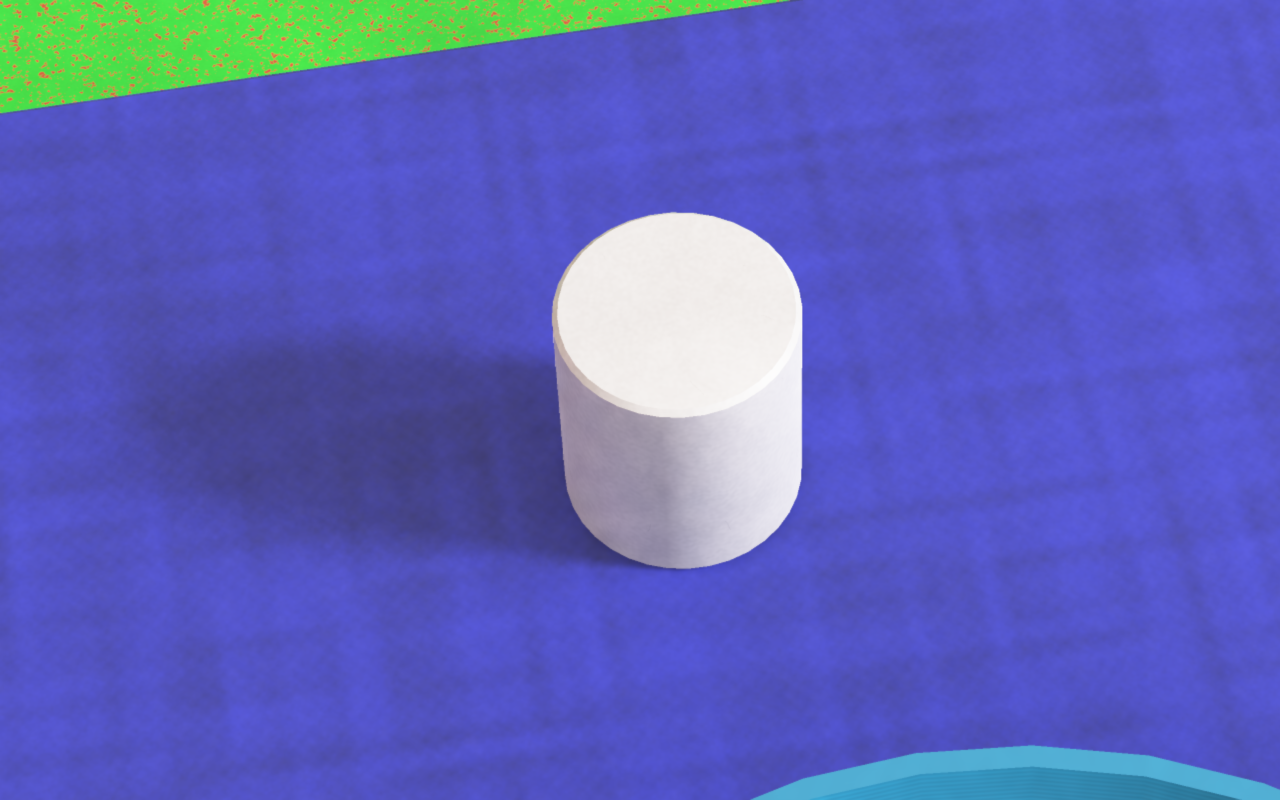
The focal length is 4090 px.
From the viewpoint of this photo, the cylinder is 55 centimeters away.
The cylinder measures 3 centimeters across.
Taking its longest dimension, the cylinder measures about 5 centimeters.
